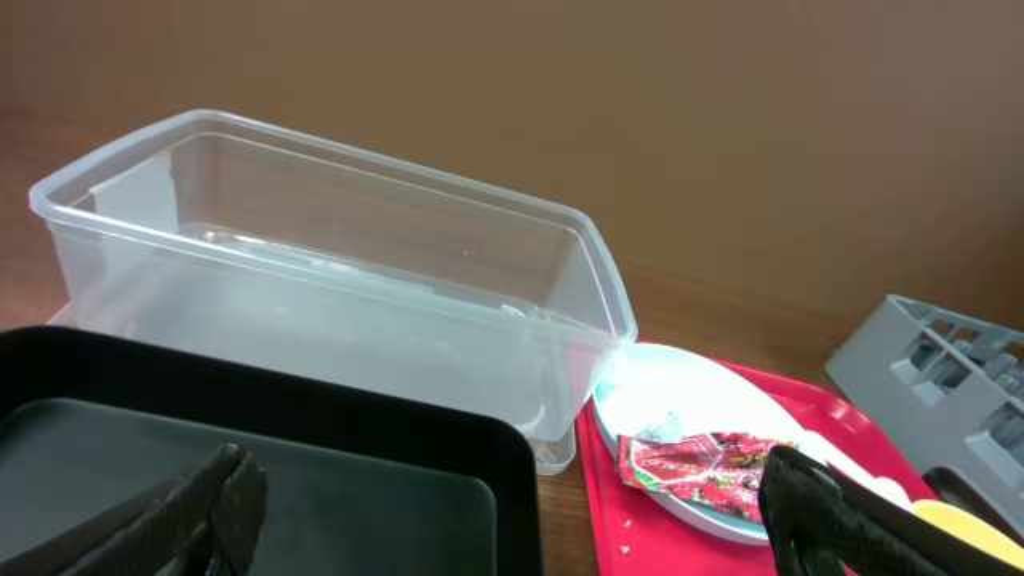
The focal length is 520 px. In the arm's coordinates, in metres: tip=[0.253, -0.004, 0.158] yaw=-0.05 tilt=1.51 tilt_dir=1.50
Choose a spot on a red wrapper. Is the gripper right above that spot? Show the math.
Red wrapper: pixel (706, 466)
Where the gripper would land: below the image
Offset right in the image ≈ 0.167 m
Offset up in the image ≈ 0.159 m
Image right, in the arm's axes = (cos(yaw), sin(yaw)) = (cos(-0.05), sin(-0.05)) = (0.999, -0.050)
Image up, in the arm's axes = (-sin(yaw), cos(yaw)) = (0.050, 0.999)
Move = offset right · image right + offset up · image up = 0.167 · (0.999, -0.050) + 0.159 · (0.050, 0.999) = (0.175, 0.150) m
Target = tip + move = (0.253, -0.004) + (0.175, 0.150) = (0.428, 0.146) m
Distance to move = √(0.175² + 0.150²) = 0.230 m
Lined up (within 0.02 m)? 0.230 ≥ 0.02, so no
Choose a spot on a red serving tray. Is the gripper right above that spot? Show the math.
Red serving tray: pixel (648, 544)
Where the gripper would land: below the image
Offset right in the image ≈ 0.135 m
Offset up in the image ≈ 0.121 m
Image right, in the arm's axes = (cos(yaw), sin(yaw)) = (cos(-0.05), sin(-0.05)) = (0.999, -0.050)
Image up, in the arm's axes = (-sin(yaw), cos(yaw)) = (0.050, 0.999)
Move = offset right · image right + offset up · image up = 0.135 · (0.999, -0.050) + 0.121 · (0.050, 0.999) = (0.141, 0.114) m
Target = tip + move = (0.253, -0.004) + (0.141, 0.114) = (0.394, 0.110) m
Distance to move = √(0.141² + 0.114²) = 0.181 m
Lined up (within 0.02 m)? 0.181 ≥ 0.02, so no
